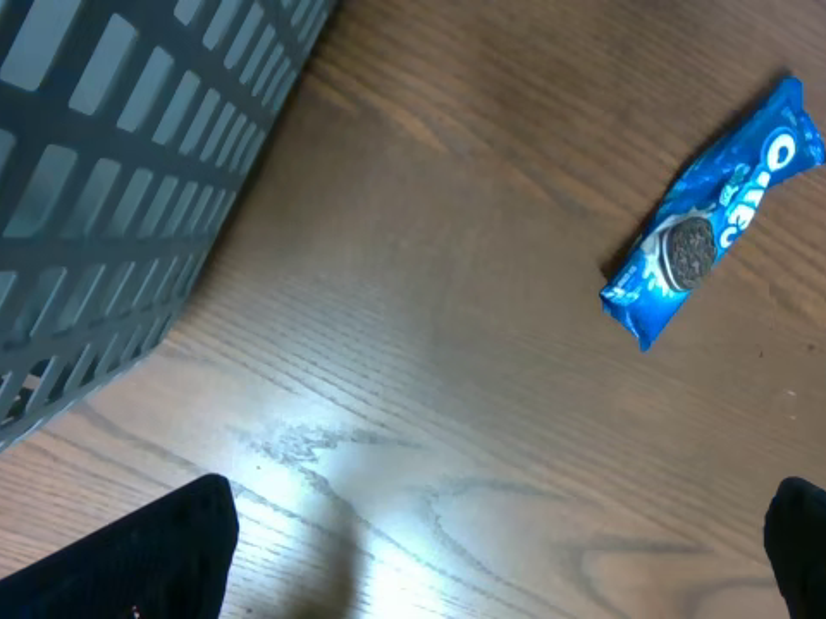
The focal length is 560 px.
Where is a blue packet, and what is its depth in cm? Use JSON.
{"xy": [771, 148], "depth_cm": 34.0}
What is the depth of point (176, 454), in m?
0.357
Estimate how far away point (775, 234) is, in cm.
39.1
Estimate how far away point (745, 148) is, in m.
0.346
